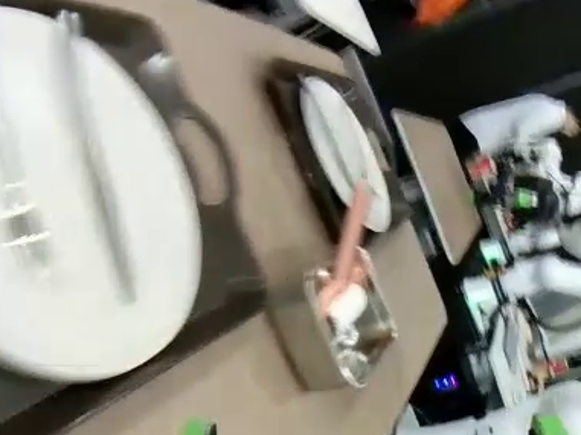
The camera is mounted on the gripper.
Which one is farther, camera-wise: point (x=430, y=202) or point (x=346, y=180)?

Point (x=430, y=202) is the more distant one.

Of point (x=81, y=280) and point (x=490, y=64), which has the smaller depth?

point (x=81, y=280)

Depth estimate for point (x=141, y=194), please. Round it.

That's 16 in.

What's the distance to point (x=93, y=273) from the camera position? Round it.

I'd estimate 13 in.

